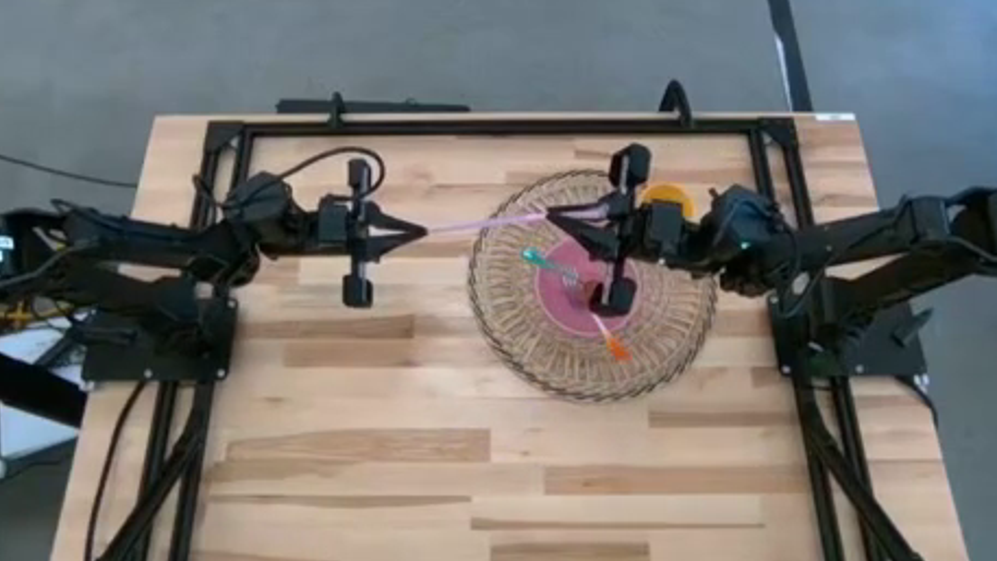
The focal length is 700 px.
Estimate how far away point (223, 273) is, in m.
0.84
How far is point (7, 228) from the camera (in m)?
0.71
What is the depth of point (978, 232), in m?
0.71
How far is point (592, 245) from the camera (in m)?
0.79
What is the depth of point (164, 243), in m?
0.78
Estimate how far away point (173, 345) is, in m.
0.94
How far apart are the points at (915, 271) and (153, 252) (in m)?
0.86
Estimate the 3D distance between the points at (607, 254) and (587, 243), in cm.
4.0
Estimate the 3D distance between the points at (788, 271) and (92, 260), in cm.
75.7
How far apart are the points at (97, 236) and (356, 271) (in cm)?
28.0
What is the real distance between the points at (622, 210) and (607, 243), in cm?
4.3
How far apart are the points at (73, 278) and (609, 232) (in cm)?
59.7
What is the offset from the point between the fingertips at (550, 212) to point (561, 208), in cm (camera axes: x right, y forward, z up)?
1.2, -0.3, 0.5
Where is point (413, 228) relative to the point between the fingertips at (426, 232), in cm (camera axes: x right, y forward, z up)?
-1.5, -0.5, 0.5
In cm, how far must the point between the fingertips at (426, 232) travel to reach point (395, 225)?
3.8
